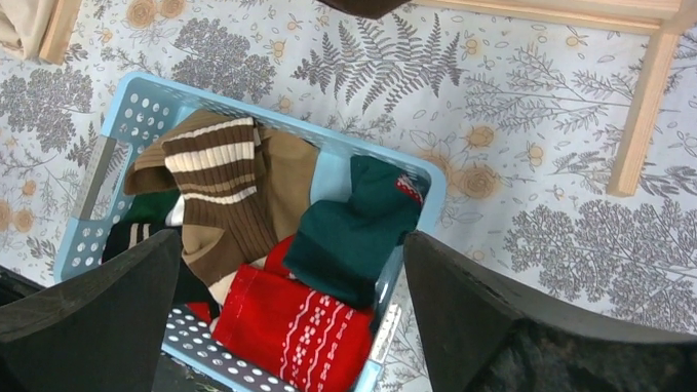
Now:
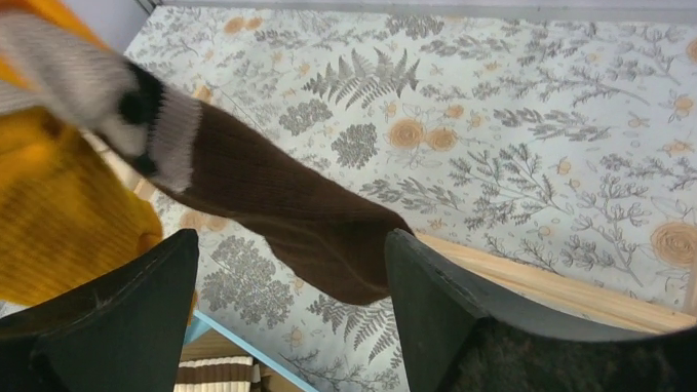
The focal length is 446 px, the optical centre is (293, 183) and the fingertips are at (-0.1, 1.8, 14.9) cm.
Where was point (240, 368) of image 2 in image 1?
[242, 129]
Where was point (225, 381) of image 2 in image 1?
[229, 143]
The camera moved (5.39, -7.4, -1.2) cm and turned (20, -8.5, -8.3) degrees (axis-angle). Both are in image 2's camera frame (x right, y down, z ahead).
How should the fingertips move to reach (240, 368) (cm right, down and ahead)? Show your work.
Match in image 1: (242, 129)
Lens distortion: small
Corrected for the turn = (242, 129) rotated by (-20, 8.5, 8.3) degrees = (305, 284)
Parallax in y = 284 - 368 = -84 px
Pixels from centre = 284 - 183 = 101 px
Depth = (focal length * move down - pixels from centre * move ahead) / parallax = (446 * (-7.4) - 101 * (-1.2)) / (-84) = (-3300.4 - (-121.2)) / (-84) = -3179.2 / (-84) = 37.8 cm
Right of the camera ≈ -4.5 cm
Down from the camera ≈ 15.9 cm
From the fingertips = (right, down, depth) - fingertips = (-4.5, 15.9, 37.8) - (-0.1, 1.8, 14.9) = (-4.4, 14.1, 22.9) cm
Between the fingers? no
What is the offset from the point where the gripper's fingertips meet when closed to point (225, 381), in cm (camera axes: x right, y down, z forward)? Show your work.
Match in image 1: (229, 143)
Lens distortion: small
Corrected for the turn = (229, 143) rotated by (-20, 8.5, 8.3) degrees = (290, 297)
Parallax in y = 297 - 381 = -84 px
Pixels from centre = 297 - 183 = 114 px
Depth = (focal length * move down - pixels from centre * move ahead) / parallax = (446 * (-7.4) - 114 * (-1.2)) / (-84) = (-3300.4 - (-136.8)) / (-84) = -3163.6 / (-84) = 37.7 cm
Right of the camera = (x - centre x) * depth / focal length = (225 - 293) * 37.7 / 446 = -5.7 cm
Down from the camera = (y - centre y) * depth / focal length = (381 - 183) * 37.7 / 446 = 16.7 cm
From the fingertips = (right, down, depth) - fingertips = (-5.7, 16.7, 37.7) - (-0.1, 1.8, 14.9) = (-5.6, 14.9, 22.8) cm
Between the fingers? no
